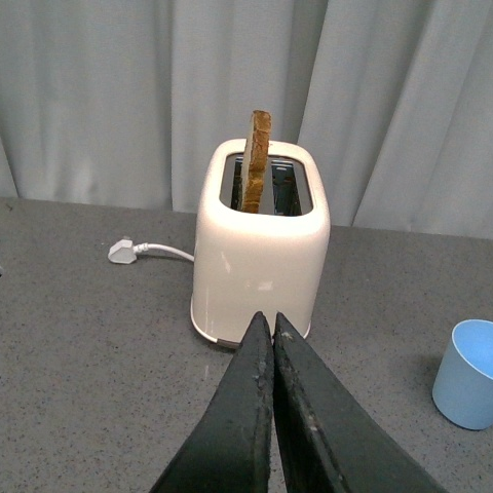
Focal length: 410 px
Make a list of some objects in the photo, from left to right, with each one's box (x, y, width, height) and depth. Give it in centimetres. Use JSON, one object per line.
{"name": "white toaster", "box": [190, 139, 141, 207], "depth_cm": 37.2}
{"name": "bread slice", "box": [241, 110, 30, 104], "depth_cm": 35.3}

